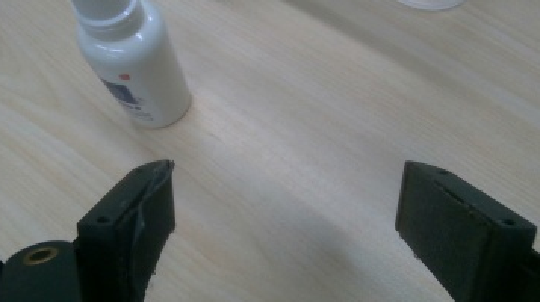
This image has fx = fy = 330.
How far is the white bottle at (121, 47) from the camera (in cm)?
10.6
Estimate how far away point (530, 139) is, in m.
0.149
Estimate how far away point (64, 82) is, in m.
0.162
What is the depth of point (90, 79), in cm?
16.3
